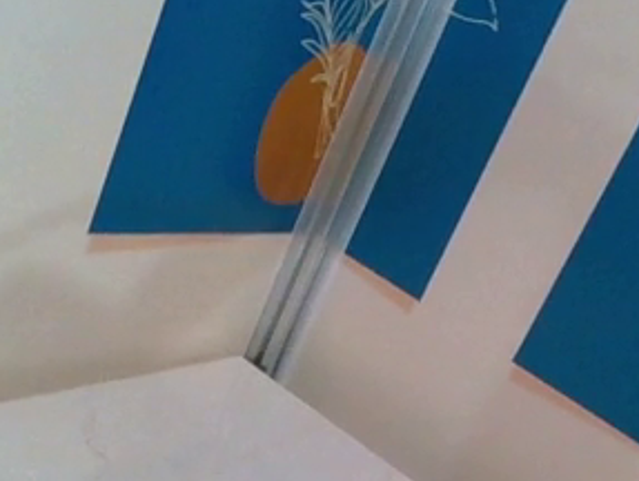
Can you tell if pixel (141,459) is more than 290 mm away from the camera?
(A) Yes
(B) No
(A)
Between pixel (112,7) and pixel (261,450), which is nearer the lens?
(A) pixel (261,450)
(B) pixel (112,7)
(B)
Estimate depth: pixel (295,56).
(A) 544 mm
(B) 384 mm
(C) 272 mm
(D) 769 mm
(D)
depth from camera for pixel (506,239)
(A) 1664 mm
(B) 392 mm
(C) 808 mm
(C)
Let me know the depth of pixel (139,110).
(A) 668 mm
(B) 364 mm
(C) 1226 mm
(A)
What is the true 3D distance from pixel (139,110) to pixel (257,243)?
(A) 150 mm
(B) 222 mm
(B)
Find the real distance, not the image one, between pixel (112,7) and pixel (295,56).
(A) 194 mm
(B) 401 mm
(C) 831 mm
(A)
